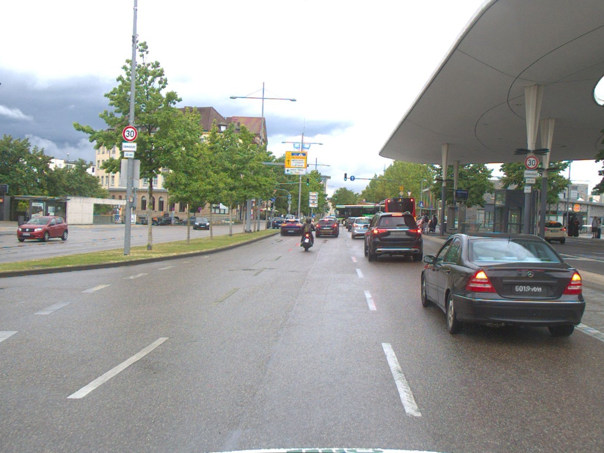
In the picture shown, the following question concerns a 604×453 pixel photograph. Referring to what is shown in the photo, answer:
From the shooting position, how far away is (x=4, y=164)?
7391 centimetres

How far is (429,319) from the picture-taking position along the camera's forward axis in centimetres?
1007

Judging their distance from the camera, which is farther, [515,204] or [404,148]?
[404,148]

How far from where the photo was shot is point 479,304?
24.9 feet

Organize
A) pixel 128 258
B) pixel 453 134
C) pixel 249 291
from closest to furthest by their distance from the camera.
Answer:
pixel 249 291
pixel 128 258
pixel 453 134

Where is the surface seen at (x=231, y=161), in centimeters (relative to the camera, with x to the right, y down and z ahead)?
(-514, -455, 4460)

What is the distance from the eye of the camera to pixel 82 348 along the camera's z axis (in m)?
7.47

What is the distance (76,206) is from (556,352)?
69912mm

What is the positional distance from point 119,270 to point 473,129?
2883cm

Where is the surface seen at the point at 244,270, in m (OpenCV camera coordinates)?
(-1.80, 1.31, 18.86)

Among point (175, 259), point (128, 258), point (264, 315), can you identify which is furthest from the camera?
point (175, 259)

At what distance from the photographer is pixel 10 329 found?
8691 mm

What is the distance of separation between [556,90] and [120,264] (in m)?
21.2

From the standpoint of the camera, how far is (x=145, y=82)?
25599 mm

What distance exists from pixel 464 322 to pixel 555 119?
30.9 meters

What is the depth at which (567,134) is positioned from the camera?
40.7m

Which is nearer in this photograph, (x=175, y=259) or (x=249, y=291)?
(x=249, y=291)

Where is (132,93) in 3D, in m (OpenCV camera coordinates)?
(-7.27, -5.43, 26.15)

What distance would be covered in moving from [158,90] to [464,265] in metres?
21.2

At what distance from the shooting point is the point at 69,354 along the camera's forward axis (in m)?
7.17

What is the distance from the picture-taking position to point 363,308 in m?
11.2

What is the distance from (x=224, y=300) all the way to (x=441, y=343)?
5278 mm

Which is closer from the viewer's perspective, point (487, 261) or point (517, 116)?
point (487, 261)
